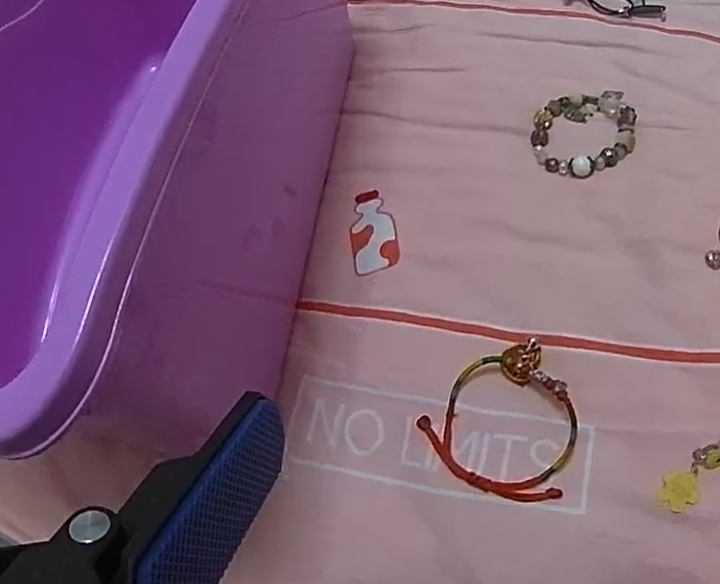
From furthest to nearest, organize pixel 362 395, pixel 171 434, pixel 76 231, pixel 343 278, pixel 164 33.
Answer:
pixel 164 33, pixel 76 231, pixel 343 278, pixel 362 395, pixel 171 434

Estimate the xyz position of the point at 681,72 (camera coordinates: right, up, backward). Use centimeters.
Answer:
(20.7, 14.5, -34.5)

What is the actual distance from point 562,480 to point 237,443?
0.213 meters

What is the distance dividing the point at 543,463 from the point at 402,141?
8.30 inches

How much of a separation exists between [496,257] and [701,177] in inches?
5.13

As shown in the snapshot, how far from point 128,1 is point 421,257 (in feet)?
1.050

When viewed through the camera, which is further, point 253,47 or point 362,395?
point 362,395

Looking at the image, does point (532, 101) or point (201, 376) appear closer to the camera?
point (201, 376)

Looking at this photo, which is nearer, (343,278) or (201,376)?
(201,376)

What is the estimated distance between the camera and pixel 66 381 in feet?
0.492

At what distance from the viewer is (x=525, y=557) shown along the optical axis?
0.263 m

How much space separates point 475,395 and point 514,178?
0.424 feet

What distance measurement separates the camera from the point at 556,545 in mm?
261

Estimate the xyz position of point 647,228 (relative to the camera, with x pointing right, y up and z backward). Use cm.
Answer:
(15.5, 3.3, -30.7)

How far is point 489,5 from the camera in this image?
1.344ft

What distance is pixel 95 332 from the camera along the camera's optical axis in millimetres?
156

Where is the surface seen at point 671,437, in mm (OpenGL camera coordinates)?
(144, -73, -262)

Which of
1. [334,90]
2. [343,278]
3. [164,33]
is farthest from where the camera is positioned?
[164,33]

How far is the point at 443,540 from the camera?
0.278 m

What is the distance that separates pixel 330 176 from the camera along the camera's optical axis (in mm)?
381

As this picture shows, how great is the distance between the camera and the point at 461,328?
12.46 inches

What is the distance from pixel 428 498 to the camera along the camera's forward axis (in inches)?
11.31

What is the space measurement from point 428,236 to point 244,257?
11.6cm
